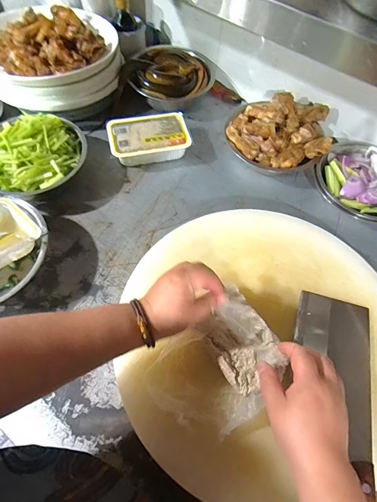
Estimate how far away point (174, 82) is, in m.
0.692
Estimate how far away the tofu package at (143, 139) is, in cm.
64.5
